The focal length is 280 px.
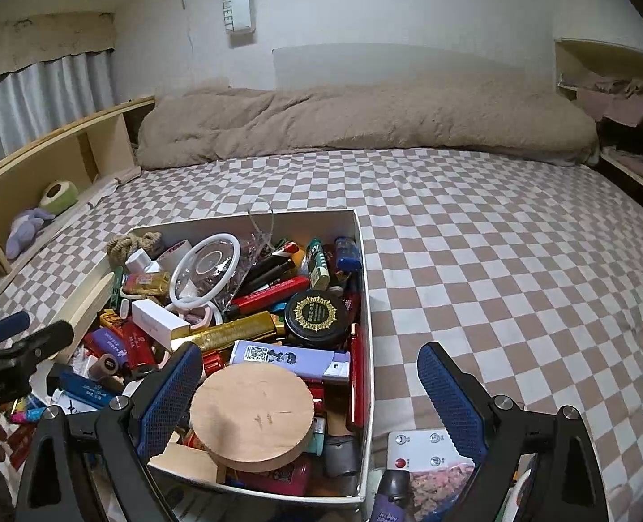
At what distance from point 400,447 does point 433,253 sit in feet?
0.949

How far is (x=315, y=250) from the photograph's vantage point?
27.0 centimetres

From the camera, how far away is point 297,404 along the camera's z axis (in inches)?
5.04

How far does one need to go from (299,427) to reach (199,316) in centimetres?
13.2

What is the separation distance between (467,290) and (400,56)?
1.061 meters

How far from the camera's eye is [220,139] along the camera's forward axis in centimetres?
85.6

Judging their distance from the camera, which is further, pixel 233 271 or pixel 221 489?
pixel 233 271

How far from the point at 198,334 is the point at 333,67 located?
1.161 m

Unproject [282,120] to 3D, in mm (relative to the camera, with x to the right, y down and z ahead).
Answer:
(-129, -482, 855)

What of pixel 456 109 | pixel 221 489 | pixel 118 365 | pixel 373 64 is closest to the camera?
pixel 221 489

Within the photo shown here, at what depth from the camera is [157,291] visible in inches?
8.65

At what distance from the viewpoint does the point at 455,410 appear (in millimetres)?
72

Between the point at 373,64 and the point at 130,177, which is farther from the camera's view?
the point at 373,64

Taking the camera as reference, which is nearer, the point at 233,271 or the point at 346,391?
the point at 346,391

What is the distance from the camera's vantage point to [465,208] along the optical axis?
49.6 centimetres

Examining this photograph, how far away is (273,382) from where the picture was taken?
140 mm

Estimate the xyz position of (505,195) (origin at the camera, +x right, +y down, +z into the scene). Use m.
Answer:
(0.437, -0.157, 0.536)

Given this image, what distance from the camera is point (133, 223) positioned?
560mm

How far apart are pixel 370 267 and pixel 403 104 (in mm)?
690

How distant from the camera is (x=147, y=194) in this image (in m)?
0.688

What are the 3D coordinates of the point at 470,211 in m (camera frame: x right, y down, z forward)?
(0.297, -0.100, 0.487)

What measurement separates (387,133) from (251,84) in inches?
25.89

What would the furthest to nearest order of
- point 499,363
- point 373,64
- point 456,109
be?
point 373,64
point 456,109
point 499,363
